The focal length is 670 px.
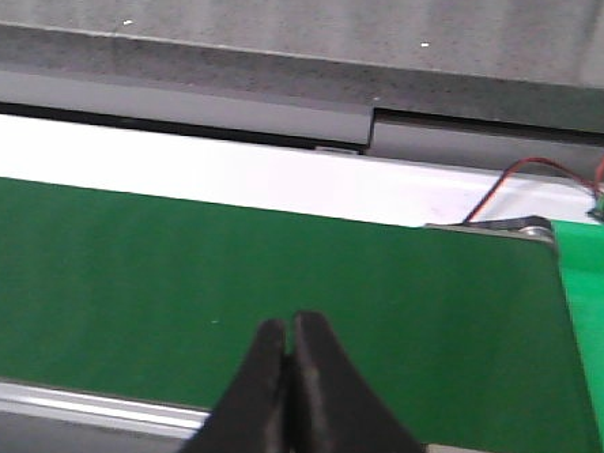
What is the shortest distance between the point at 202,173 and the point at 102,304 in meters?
0.233

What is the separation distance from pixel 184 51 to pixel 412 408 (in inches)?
14.26

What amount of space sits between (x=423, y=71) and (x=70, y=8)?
1.056 feet

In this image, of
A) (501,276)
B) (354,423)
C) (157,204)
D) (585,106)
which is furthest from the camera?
(585,106)

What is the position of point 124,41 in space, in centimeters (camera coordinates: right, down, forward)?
(-14.9, -15.5, 55.2)

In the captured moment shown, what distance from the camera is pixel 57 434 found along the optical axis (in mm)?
327

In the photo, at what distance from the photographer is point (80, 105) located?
0.613 meters

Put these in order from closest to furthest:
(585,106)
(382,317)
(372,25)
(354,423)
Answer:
1. (354,423)
2. (382,317)
3. (585,106)
4. (372,25)

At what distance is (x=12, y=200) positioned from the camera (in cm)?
41.5

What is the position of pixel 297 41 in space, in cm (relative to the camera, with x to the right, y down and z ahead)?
(-0.4, -15.7, 56.0)

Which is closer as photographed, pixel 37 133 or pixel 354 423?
pixel 354 423

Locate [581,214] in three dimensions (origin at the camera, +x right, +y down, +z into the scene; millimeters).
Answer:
(223, -10, 544)

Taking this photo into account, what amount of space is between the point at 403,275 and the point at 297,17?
0.320m

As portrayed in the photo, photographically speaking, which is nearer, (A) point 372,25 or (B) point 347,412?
(B) point 347,412

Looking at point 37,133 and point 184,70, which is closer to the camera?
point 184,70

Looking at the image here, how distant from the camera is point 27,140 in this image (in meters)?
0.593

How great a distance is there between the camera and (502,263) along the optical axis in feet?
1.283

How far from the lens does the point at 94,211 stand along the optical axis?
16.15 inches

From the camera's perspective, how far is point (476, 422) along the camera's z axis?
0.306 metres

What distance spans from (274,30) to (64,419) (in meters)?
0.378

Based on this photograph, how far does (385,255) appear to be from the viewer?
15.44 inches

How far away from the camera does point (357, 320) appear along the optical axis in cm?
35.2

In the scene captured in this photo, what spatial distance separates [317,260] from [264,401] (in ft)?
0.985
